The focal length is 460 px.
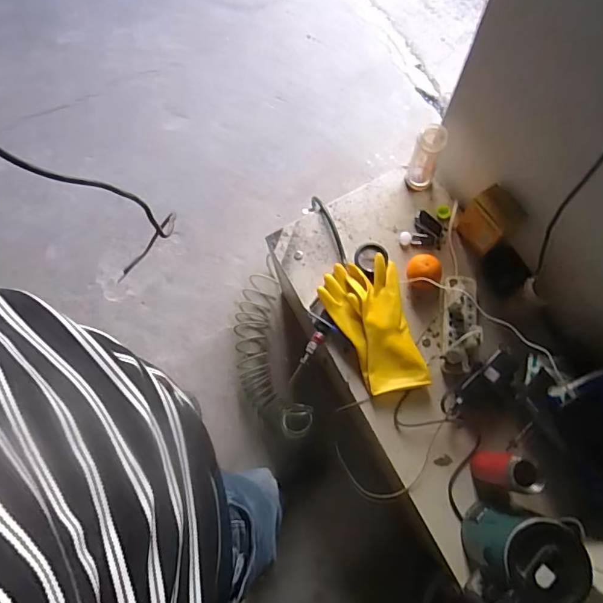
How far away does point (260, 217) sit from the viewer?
133.1 cm

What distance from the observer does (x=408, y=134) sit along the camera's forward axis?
1.366m

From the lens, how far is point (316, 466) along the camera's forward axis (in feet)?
3.537

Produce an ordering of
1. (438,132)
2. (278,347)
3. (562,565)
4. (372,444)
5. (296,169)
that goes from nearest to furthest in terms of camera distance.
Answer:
(562,565)
(438,132)
(372,444)
(278,347)
(296,169)

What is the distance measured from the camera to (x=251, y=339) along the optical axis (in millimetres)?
1226

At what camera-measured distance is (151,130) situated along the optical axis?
1463 millimetres

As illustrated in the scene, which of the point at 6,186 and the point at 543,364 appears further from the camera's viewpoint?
the point at 6,186

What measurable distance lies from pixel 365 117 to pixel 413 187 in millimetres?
545

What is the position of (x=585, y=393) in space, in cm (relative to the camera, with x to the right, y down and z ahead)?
(43.6, 14.1, 71.3)

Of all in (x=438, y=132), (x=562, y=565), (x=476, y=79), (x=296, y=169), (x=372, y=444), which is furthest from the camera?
(x=296, y=169)

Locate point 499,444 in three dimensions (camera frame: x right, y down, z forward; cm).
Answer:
(35.8, 25.7, 83.9)

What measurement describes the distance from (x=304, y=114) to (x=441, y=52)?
473mm

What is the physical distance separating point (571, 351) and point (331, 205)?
1.744 feet

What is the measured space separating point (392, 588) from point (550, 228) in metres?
0.800

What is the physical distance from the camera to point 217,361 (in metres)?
1.227

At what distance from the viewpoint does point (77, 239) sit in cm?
143.7

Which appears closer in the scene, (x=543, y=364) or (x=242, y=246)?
(x=543, y=364)

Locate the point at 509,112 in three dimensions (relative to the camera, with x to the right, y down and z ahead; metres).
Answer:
(0.348, -0.316, 0.765)

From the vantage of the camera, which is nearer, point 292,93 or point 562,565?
point 562,565

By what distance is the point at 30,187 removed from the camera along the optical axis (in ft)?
4.756

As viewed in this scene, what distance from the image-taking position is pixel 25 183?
1445 mm

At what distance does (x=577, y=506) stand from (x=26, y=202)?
164.1 cm

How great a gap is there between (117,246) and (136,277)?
0.401ft
